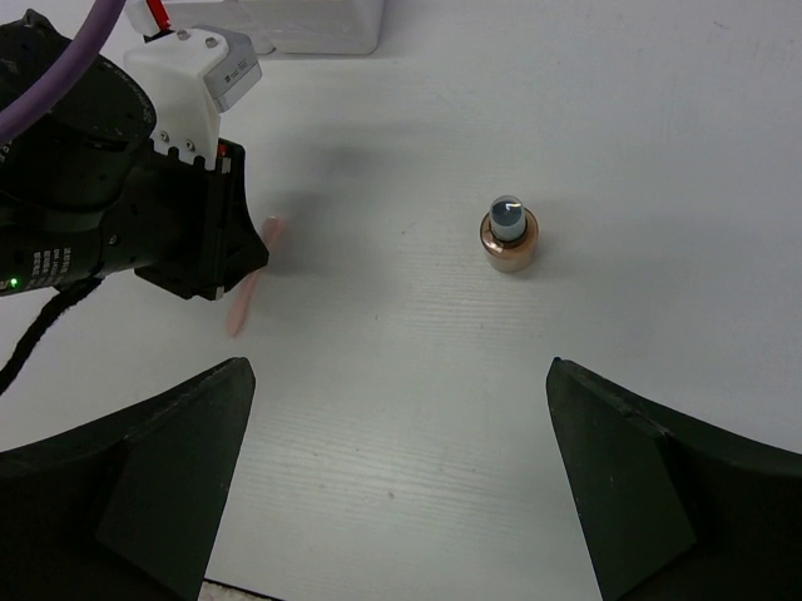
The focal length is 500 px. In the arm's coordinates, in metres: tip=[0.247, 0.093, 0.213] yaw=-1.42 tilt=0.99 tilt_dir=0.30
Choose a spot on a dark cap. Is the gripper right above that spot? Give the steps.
Dark cap: at (509, 237)
Where the gripper would land: (469, 362)
Offset right in the image ≈ 0.032 m
Offset up in the image ≈ 0.073 m
Image right, in the arm's axes = (cos(yaw), sin(yaw)) = (cos(-1.42), sin(-1.42)) = (0.150, -0.989)
Image up, in the arm's axes = (-sin(yaw), cos(yaw)) = (0.989, 0.150)
Move = offset right × image right + offset up × image up = 0.032 × (0.150, -0.989) + 0.073 × (0.989, 0.150) = (0.077, -0.021) m
New position = tip + move = (0.247, 0.093) + (0.077, -0.021) = (0.324, 0.072) m
Distance to move = √(0.077² + (-0.021)²) = 0.080 m
Lined up (within 0.02 m)? 0.080 ≥ 0.02, so no
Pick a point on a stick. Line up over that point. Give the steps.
Stick: at (241, 309)
Where the gripper would land: (469, 362)
Offset right in the image ≈ -0.186 m
Offset up in the image ≈ 0.043 m
Image right, in the arm's axes = (cos(yaw), sin(yaw)) = (cos(-1.42), sin(-1.42)) = (0.150, -0.989)
Image up, in the arm's axes = (-sin(yaw), cos(yaw)) = (0.989, 0.150)
Move = offset right × image right + offset up × image up = -0.186 × (0.150, -0.989) + 0.043 × (0.989, 0.150) = (0.015, 0.190) m
New position = tip + move = (0.247, 0.093) + (0.015, 0.190) = (0.262, 0.283) m
Distance to move = √(0.015² + 0.190²) = 0.191 m
Lined up to begin with (within 0.02 m)? 0.191 ≥ 0.02, so no
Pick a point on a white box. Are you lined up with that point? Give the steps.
White box: at (287, 28)
Where the gripper would land: (469, 362)
Offset right in the image ≈ -0.131 m
Offset up in the image ≈ 0.259 m
Image right, in the arm's axes = (cos(yaw), sin(yaw)) = (cos(-1.42), sin(-1.42)) = (0.150, -0.989)
Image up, in the arm's axes = (-sin(yaw), cos(yaw)) = (0.989, 0.150)
Move = offset right × image right + offset up × image up = -0.131 × (0.150, -0.989) + 0.259 × (0.989, 0.150) = (0.237, 0.168) m
New position = tip + move = (0.247, 0.093) + (0.237, 0.168) = (0.484, 0.261) m
Distance to move = √(0.237² + 0.168²) = 0.291 m
Lined up (within 0.02 m)? 0.291 ≥ 0.02, so no
